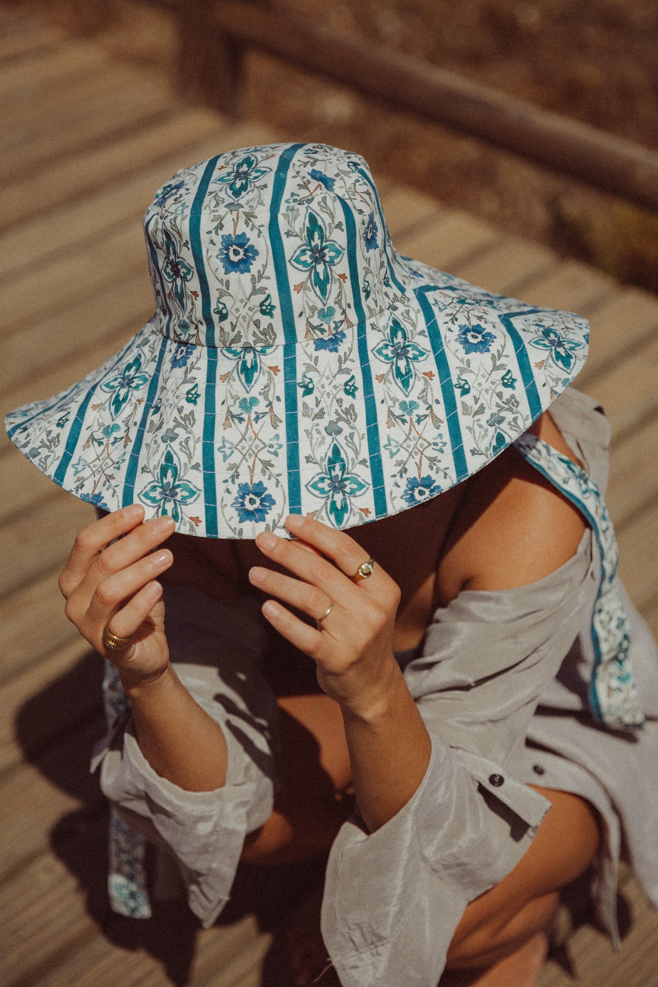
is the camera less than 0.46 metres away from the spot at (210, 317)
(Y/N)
N
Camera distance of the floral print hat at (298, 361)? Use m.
Its depth is about 1.030 metres.
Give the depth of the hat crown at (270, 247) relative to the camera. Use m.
Around 0.995 metres.
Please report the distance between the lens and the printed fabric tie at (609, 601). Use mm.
1175 millimetres from the camera.
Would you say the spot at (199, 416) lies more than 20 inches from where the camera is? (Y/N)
Y
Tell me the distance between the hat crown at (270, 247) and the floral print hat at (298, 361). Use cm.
Around 8.7 centimetres, point to point.
